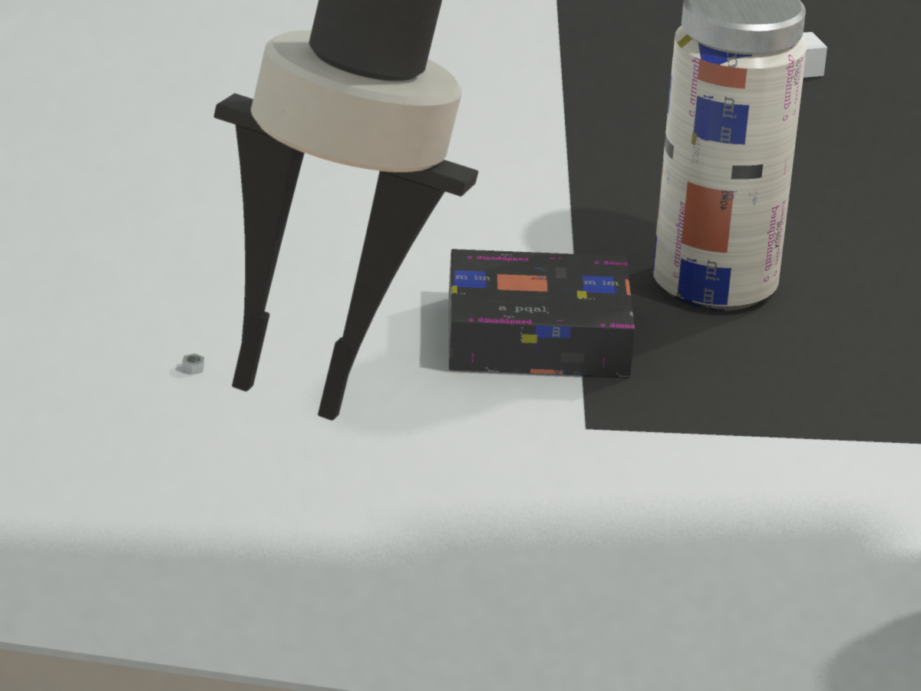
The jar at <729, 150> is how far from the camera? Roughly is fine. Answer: Somewhere near 1.3 m.
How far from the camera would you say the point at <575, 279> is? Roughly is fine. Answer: Approximately 1.3 m.
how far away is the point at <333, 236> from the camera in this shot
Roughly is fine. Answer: That's 1.4 m.
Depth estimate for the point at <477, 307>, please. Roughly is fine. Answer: Around 1.3 m.
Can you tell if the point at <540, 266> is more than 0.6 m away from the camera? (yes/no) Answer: yes
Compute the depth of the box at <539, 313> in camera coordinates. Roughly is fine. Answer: Looks like 1.3 m.
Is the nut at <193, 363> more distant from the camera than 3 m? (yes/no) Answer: no
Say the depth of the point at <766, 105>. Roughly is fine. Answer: About 1.3 m.
